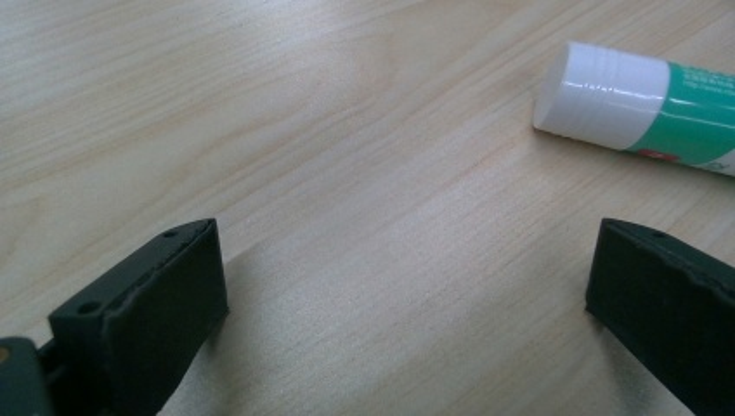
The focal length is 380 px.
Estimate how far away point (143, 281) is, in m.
0.061
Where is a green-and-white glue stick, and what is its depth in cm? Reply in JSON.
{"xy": [647, 106], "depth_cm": 10.0}
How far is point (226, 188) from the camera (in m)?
0.114
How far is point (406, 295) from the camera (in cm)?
10.0
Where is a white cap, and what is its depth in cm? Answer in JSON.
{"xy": [605, 84], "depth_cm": 10.1}
